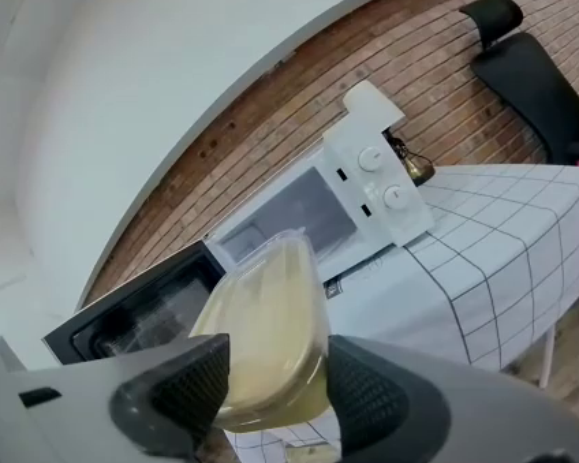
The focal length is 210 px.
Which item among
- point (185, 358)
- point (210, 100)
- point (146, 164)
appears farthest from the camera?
point (146, 164)

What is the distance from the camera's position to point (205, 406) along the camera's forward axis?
76 mm

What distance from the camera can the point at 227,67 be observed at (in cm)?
63.2

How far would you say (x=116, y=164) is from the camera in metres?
0.81

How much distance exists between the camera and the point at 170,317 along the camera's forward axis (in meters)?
0.32

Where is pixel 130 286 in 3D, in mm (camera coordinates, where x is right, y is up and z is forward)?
(-255, -87, 271)

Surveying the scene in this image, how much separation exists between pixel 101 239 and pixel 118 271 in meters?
0.37

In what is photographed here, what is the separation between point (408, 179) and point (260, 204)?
0.28 meters

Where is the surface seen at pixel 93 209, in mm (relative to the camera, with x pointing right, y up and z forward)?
(-1150, 141, 917)

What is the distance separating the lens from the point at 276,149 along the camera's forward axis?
0.82 metres

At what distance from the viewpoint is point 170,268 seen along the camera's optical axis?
0.35 meters

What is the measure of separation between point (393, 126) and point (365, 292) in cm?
68.5

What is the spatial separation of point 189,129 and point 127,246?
933 mm

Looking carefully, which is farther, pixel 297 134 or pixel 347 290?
pixel 297 134

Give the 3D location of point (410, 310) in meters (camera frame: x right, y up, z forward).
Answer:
(0.155, -0.099, 0.234)

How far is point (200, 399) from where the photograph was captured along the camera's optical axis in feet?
0.24

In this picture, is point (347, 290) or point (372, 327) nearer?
point (372, 327)

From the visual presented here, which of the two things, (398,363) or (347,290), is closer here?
(398,363)

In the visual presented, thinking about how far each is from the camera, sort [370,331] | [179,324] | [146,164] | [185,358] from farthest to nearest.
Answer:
[146,164], [179,324], [370,331], [185,358]

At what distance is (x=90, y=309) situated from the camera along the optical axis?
206 millimetres

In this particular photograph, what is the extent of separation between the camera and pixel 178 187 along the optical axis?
94.7cm

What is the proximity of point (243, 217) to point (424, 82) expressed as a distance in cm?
86.0

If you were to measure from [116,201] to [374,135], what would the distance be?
3.900 feet
